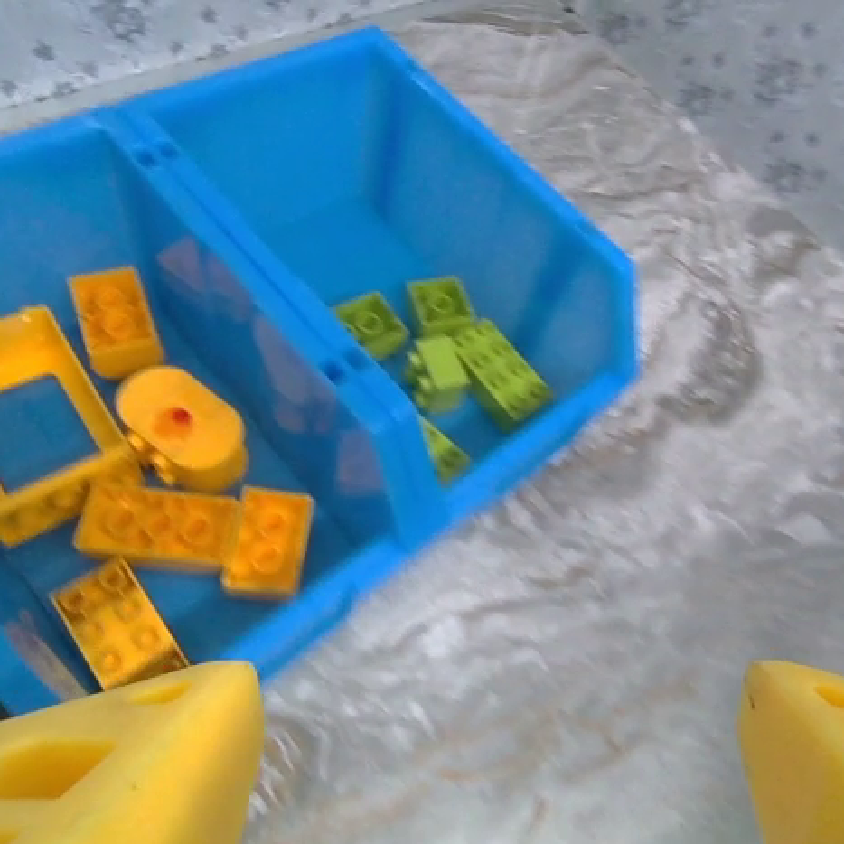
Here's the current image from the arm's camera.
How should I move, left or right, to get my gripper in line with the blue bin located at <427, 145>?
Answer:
left
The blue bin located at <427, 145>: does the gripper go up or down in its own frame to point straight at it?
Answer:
Up.
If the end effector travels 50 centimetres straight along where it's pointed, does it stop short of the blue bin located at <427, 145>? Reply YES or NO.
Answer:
NO.
